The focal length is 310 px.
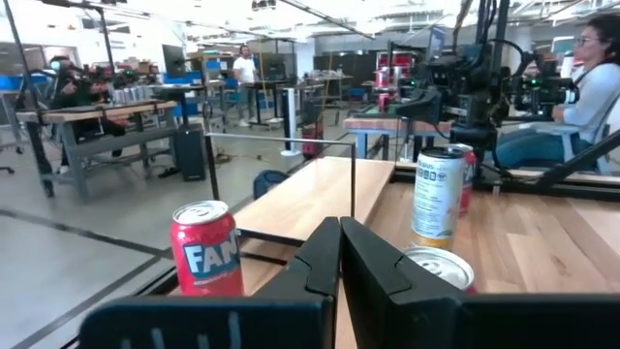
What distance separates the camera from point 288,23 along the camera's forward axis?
4.919 meters

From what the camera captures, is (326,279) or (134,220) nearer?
(326,279)

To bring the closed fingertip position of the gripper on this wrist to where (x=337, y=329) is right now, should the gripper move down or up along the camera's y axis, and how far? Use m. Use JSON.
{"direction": "down", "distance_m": 0.138}

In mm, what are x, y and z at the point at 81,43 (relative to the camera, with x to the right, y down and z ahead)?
(-3207, -1865, 4320)

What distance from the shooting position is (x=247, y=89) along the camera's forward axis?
5325 millimetres

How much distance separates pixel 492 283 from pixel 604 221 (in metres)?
0.322

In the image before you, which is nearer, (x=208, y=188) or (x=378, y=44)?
(x=208, y=188)

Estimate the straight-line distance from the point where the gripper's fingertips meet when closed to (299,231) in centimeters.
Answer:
33.4

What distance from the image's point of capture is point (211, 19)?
196.51 inches

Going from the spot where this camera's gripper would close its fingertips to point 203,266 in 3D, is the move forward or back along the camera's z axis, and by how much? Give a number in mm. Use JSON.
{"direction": "forward", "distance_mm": 193}

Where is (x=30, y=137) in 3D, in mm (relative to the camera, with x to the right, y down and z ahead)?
(-2798, -397, 3082)

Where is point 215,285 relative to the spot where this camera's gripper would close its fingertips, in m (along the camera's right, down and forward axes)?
(-0.107, 0.090, 0.204)

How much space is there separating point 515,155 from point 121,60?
5.276 m

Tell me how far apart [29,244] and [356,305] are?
3089 millimetres

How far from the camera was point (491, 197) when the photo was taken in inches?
25.68

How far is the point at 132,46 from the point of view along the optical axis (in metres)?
4.767

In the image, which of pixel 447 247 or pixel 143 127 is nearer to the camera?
pixel 447 247

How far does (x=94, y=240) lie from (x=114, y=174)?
178.4 centimetres

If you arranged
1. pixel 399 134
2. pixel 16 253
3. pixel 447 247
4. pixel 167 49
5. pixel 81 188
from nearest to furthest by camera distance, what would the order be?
pixel 447 247 < pixel 399 134 < pixel 16 253 < pixel 81 188 < pixel 167 49

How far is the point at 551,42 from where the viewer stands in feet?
13.500

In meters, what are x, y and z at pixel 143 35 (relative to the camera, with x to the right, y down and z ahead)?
(-2.591, -2.181, 4.784)

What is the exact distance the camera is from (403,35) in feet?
15.358

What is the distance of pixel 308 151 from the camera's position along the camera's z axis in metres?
4.100

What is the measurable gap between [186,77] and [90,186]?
1987 millimetres

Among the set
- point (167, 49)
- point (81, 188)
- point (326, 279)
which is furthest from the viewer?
point (167, 49)

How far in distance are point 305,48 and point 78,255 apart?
4.165 meters

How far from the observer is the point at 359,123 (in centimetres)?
187.2
